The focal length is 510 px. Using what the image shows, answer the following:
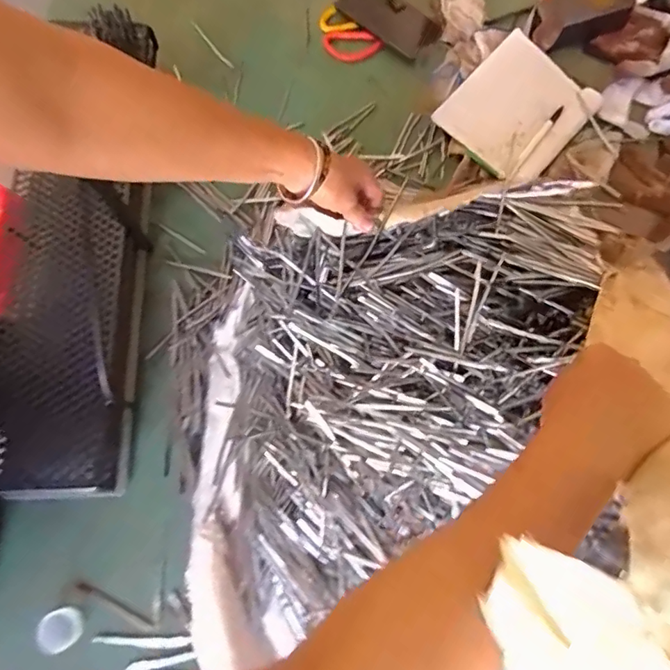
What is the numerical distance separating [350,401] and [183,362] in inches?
9.03

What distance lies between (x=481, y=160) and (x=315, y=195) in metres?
0.329

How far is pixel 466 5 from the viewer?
81.1 centimetres

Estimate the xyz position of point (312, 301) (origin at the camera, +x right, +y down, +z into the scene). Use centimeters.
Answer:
(-2.6, -3.8, 59.2)

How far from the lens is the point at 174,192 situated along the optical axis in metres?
0.715

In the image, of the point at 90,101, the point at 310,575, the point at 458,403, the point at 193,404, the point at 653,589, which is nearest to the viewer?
the point at 653,589

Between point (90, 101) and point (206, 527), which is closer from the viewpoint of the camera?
point (90, 101)

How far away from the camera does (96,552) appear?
65.1 cm

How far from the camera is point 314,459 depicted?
564mm

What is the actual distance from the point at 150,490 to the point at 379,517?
358 millimetres

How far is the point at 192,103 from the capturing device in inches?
15.09

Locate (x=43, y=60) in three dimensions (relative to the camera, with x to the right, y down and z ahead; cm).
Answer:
(-16.4, -15.4, 28.7)

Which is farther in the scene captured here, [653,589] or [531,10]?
[531,10]

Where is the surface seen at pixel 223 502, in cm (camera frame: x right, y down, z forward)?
(-13.1, 19.7, 59.8)

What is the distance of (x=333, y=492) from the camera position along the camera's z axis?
0.560 metres

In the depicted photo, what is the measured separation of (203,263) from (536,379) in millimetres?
454

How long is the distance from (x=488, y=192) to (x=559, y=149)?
26.5 cm

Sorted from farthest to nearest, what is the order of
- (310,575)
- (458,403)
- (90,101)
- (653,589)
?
(310,575) → (458,403) → (90,101) → (653,589)

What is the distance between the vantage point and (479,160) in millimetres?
718

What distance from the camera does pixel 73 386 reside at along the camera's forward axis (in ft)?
1.846

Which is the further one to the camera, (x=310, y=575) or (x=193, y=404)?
(x=193, y=404)

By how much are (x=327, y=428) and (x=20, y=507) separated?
1.401 ft

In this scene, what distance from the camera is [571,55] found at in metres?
0.818
